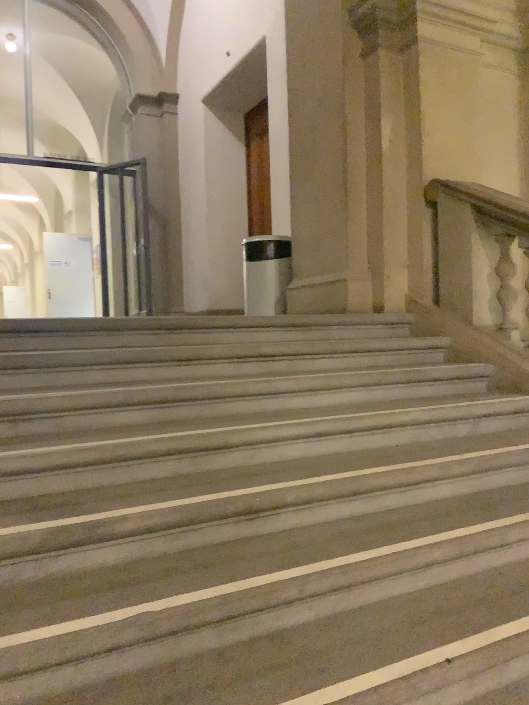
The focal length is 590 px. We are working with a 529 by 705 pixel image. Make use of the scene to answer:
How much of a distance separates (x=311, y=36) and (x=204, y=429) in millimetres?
3199

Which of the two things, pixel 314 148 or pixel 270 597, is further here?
pixel 314 148

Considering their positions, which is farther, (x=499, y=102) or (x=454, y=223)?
(x=499, y=102)

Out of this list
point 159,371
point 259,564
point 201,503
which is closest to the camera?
point 259,564

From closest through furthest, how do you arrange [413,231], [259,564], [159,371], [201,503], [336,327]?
[259,564] → [201,503] → [159,371] → [336,327] → [413,231]

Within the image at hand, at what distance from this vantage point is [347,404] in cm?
275

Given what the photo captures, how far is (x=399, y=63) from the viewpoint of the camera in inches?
151

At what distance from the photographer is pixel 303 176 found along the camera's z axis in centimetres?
433

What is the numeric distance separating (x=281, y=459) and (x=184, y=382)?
0.64 m

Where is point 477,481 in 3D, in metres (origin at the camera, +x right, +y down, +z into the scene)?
(0.87, 0.56, 2.39)

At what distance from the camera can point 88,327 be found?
2.94 metres

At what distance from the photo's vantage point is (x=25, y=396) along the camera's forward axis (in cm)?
225

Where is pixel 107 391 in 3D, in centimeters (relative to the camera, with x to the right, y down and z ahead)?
(-64, 19, 240)

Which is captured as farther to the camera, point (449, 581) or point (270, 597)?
point (449, 581)

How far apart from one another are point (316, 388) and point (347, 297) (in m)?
1.31

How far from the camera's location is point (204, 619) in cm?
152

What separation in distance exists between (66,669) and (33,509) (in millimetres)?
548

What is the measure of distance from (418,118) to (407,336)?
1452 millimetres

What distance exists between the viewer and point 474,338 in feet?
11.1

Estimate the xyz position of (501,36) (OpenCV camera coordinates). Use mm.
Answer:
(1694, -2200, 4176)

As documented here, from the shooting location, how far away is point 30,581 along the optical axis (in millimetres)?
1585

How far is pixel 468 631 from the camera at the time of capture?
163 centimetres

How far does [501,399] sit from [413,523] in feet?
4.33
